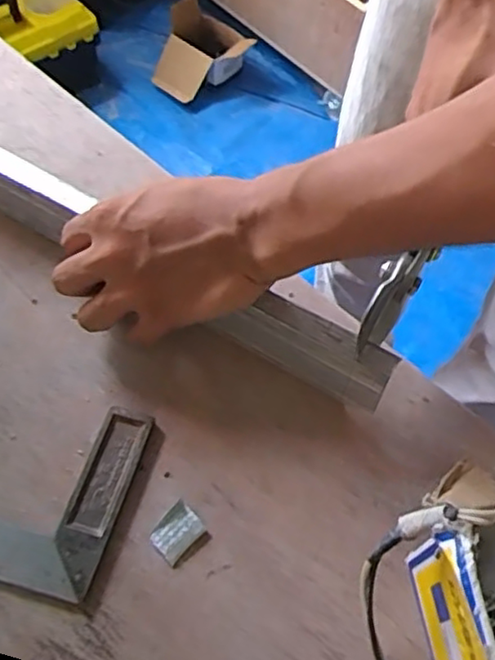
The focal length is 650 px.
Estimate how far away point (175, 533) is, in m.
0.34
